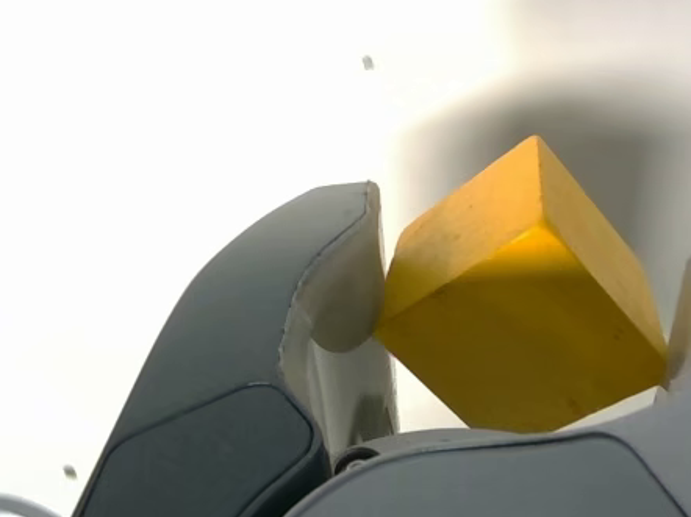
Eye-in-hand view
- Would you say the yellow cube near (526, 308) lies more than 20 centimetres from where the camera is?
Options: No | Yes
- No
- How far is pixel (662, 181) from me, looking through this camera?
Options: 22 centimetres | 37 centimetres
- 22 centimetres
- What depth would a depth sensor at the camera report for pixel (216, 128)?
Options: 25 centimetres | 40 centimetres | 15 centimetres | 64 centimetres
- 25 centimetres
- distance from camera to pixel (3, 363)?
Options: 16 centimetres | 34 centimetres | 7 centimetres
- 34 centimetres
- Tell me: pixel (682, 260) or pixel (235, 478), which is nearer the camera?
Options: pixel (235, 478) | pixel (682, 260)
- pixel (235, 478)
